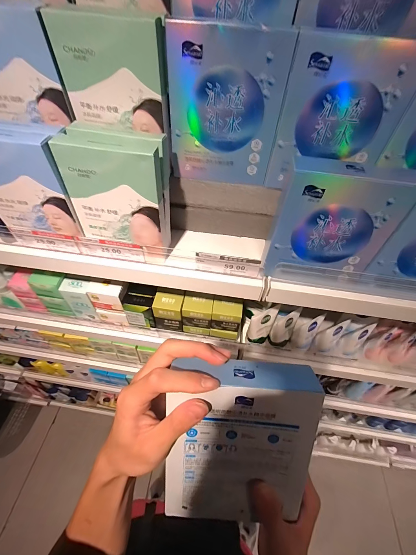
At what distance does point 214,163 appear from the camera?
0.373 metres

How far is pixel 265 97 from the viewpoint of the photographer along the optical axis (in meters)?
0.306

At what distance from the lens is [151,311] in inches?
21.57

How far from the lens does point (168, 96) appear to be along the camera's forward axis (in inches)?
12.45

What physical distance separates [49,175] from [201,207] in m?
0.219

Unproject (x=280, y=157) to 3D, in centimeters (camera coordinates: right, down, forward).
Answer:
(10.1, -16.8, 35.3)

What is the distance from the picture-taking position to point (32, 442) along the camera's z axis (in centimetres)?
137.7

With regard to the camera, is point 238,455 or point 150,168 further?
point 150,168

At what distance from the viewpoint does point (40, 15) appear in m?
0.263

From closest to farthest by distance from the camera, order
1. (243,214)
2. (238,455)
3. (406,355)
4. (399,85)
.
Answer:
(238,455)
(399,85)
(243,214)
(406,355)

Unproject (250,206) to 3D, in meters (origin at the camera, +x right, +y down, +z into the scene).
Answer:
(0.072, -0.119, 0.420)

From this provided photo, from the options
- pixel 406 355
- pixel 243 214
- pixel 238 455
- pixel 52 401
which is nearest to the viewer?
pixel 238 455

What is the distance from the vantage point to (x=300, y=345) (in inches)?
22.46

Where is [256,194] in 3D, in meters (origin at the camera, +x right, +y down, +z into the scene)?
(0.079, -0.134, 0.404)

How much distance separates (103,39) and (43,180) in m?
0.171

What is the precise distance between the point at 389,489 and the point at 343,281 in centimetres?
163.5

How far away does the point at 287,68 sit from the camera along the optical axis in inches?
11.11

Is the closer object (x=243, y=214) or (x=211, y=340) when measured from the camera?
(x=243, y=214)

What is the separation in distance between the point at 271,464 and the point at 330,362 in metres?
0.412

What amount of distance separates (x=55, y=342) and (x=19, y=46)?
758mm

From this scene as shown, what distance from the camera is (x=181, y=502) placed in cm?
26.6

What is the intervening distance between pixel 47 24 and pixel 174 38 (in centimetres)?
13.5
